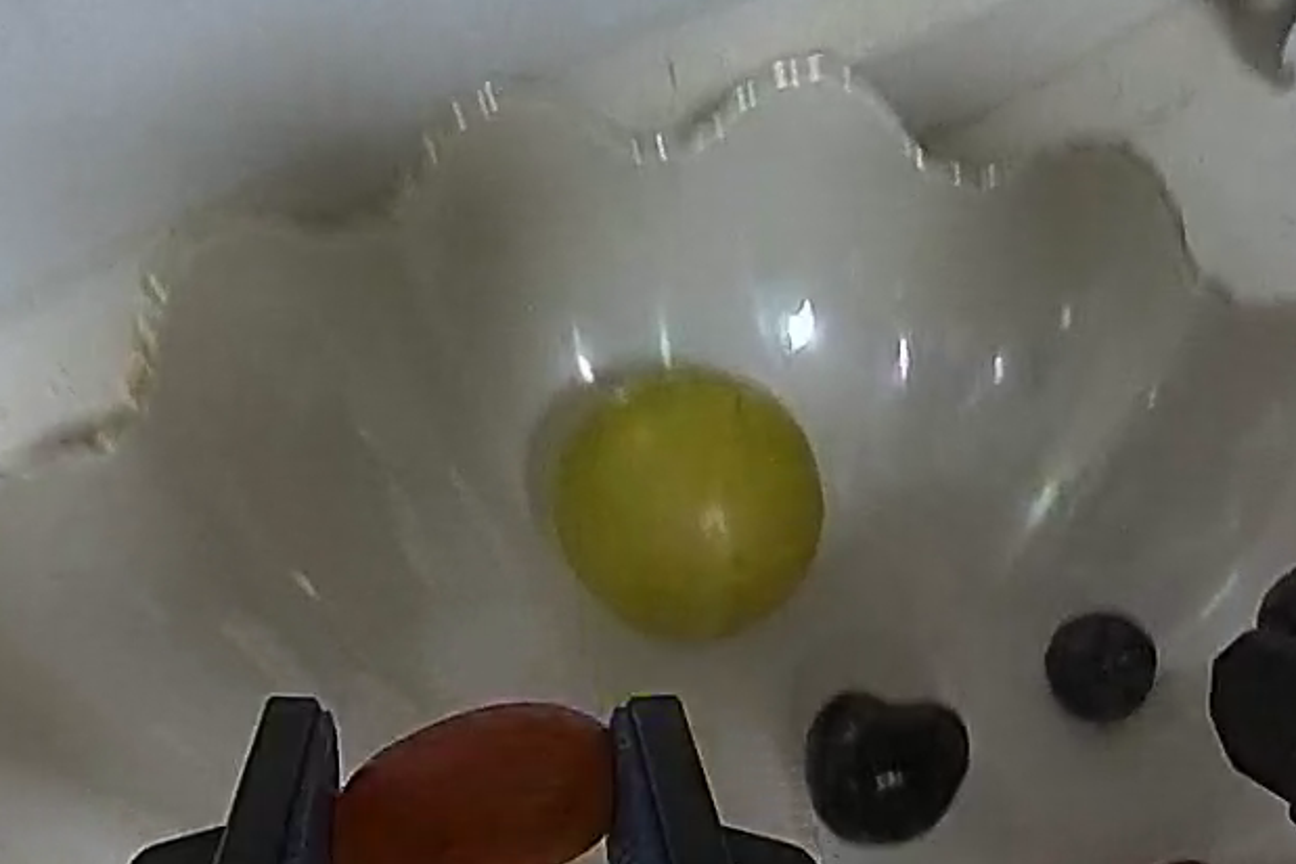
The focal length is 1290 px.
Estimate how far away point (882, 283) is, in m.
0.244
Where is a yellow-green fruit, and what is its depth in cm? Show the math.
Position in the image: (687, 490)
Edges: (596, 408), (785, 597)
Apparent size = sqrt((785 - 596)**2 + (597 - 408)**2) = 267 px
Real size ~ 4.8 cm
Distance from the camera = focal length * real size / apparent size = 1290 * 4.8 / 267 = 23.2 cm
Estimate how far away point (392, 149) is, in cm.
24.9
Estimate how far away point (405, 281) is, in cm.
23.4
